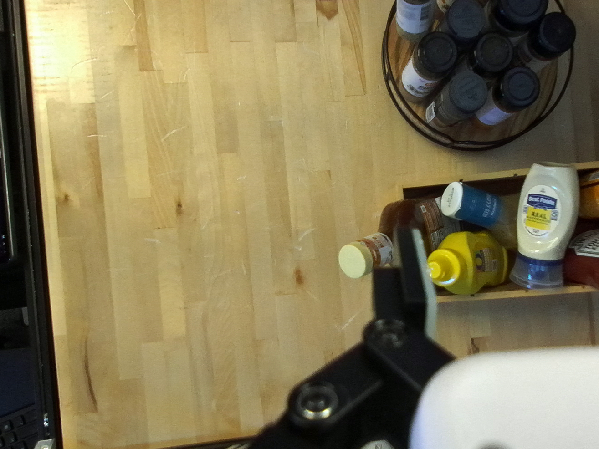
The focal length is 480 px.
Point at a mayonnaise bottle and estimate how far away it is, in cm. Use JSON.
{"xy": [549, 191], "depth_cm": 50.9}
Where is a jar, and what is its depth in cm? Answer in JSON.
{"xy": [513, 96], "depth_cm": 50.8}
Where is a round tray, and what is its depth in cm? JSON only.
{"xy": [467, 135], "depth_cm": 61.6}
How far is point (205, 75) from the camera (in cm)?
60.6
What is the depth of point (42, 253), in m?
0.585
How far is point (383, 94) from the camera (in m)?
0.630
